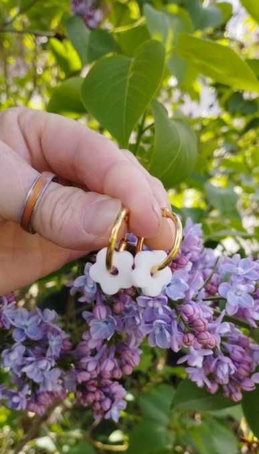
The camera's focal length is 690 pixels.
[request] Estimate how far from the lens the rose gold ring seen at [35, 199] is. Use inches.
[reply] Approximately 9.7 in.
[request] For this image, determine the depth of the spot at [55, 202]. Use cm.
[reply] Approximately 24.1 cm.
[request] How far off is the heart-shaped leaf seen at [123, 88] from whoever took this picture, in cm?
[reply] Approximately 29.9 cm.
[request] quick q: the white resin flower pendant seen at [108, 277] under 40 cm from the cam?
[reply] Yes.
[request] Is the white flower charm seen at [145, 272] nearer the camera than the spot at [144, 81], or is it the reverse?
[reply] The white flower charm seen at [145, 272].
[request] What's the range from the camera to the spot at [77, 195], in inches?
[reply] Approximately 9.6 in.
